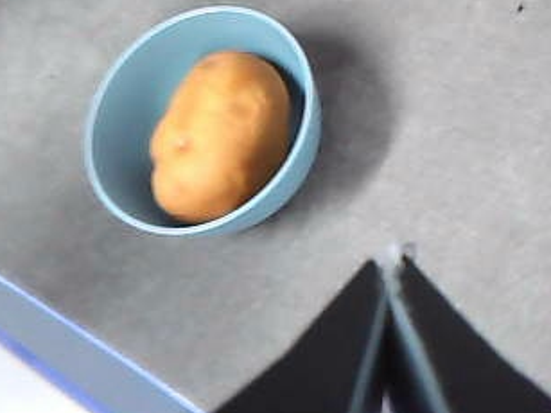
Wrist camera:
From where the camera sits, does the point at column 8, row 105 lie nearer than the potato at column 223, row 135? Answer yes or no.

No

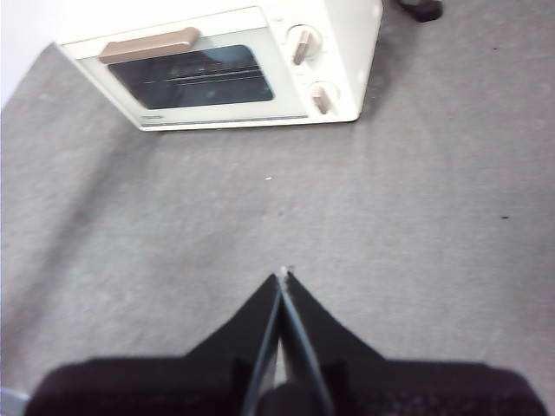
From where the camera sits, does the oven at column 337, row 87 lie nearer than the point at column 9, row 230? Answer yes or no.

Yes

